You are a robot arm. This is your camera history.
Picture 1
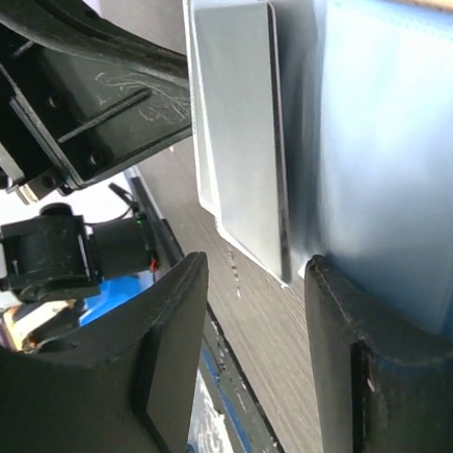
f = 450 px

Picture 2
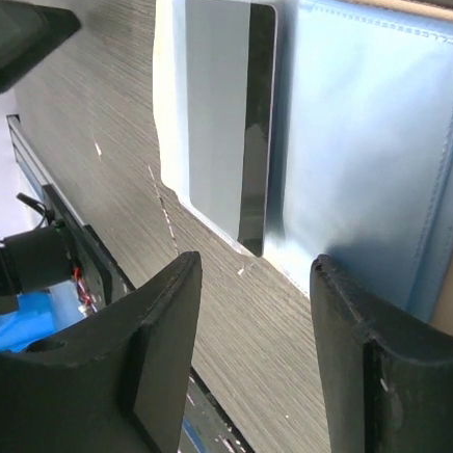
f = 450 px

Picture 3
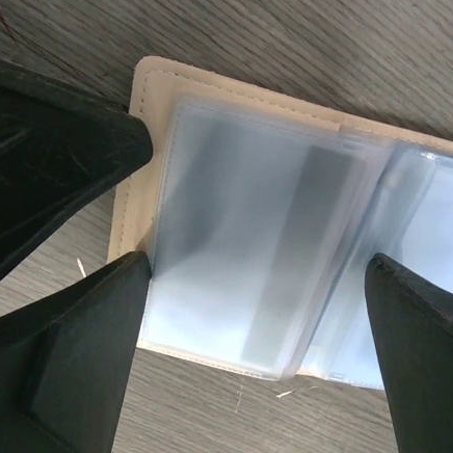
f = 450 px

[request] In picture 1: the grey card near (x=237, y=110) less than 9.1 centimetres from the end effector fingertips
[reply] yes
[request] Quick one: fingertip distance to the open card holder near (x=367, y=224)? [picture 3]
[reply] approx. 3.9 centimetres
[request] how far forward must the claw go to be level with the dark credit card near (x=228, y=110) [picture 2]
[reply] approx. 4.3 centimetres
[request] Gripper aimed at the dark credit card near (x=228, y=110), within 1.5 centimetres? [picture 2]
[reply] no
